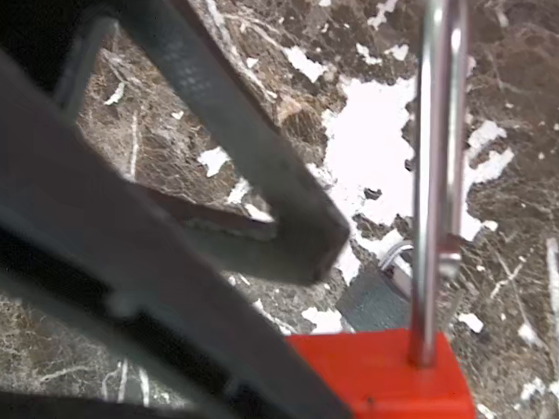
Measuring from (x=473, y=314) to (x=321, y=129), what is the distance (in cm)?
11.6

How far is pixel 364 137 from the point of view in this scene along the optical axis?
0.270m

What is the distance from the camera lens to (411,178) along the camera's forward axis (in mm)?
260

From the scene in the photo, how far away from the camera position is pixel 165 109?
0.317 metres

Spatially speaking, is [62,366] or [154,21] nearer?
[154,21]

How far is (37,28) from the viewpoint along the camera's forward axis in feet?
0.326

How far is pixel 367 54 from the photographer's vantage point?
0.903 ft

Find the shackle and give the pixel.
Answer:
(438, 116)

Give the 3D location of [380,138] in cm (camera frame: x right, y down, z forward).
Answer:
(5.3, -3.4, 26.7)

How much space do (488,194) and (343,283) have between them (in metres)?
0.082

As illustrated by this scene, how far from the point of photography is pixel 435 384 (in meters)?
0.070

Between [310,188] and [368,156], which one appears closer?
[310,188]

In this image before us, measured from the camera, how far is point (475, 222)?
245 mm

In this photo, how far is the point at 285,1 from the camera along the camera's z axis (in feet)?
0.974

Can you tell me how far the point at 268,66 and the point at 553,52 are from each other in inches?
5.82

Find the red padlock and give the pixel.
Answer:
[403, 402]

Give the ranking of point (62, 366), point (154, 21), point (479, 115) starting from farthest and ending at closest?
point (62, 366) > point (479, 115) > point (154, 21)

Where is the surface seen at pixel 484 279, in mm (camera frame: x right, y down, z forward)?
(97, 31, 241)

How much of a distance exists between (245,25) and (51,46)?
218 millimetres
